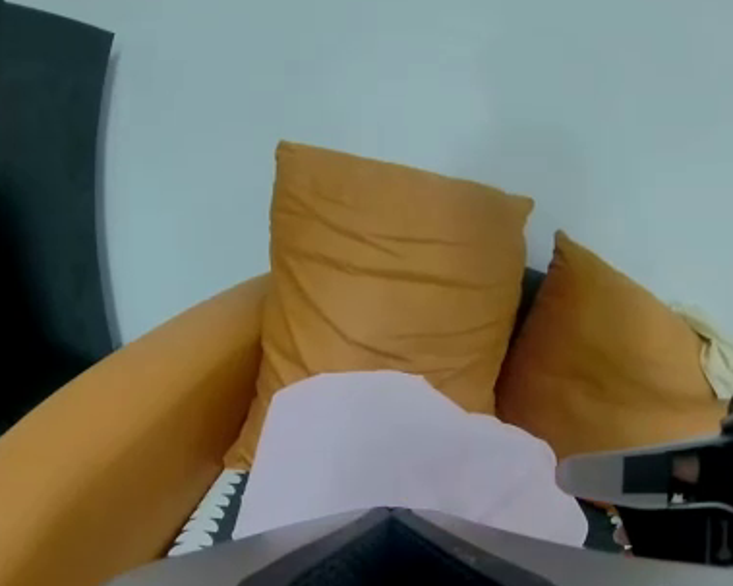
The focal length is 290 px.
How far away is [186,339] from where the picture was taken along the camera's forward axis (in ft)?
0.935

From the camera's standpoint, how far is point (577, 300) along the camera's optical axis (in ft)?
1.198

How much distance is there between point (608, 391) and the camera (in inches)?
12.21

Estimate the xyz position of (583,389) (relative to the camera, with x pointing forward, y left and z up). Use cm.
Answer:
(32.6, -29.8, -11.8)

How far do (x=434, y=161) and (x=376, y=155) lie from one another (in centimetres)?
9.8

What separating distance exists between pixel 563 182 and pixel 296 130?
1.550ft

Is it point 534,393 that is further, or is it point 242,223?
point 242,223

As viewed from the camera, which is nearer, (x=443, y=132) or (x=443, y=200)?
(x=443, y=200)

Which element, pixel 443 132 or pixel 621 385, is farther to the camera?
pixel 443 132

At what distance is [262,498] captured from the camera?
209mm

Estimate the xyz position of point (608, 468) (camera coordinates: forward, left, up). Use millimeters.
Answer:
(97, -119, -79)

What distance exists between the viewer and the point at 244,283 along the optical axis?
0.460 metres

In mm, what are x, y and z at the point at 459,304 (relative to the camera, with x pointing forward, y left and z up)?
(335, -108, -11)

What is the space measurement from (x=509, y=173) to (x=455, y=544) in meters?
0.545

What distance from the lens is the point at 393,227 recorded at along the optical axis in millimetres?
351

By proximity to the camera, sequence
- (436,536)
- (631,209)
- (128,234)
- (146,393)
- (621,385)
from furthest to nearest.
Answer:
(128,234)
(631,209)
(621,385)
(146,393)
(436,536)

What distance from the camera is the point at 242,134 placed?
53.5 cm

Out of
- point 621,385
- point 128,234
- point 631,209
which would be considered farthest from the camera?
point 128,234

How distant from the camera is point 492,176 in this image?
481mm

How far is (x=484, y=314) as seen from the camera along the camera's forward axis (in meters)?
0.347

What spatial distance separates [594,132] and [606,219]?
0.516ft

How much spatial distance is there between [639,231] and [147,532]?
855 millimetres

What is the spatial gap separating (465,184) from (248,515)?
483mm
